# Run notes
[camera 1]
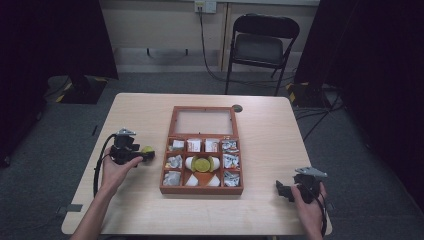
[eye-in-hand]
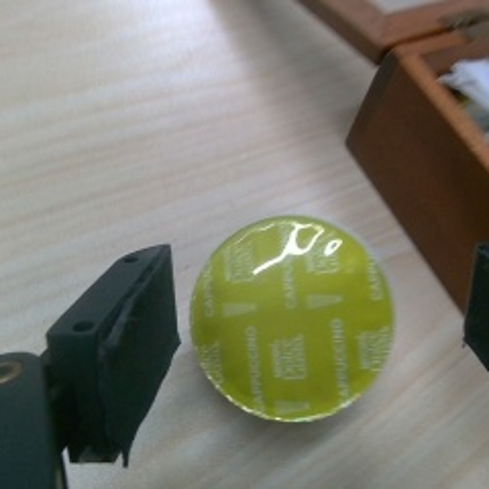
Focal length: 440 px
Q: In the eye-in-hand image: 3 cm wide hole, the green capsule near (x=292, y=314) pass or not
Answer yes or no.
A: no
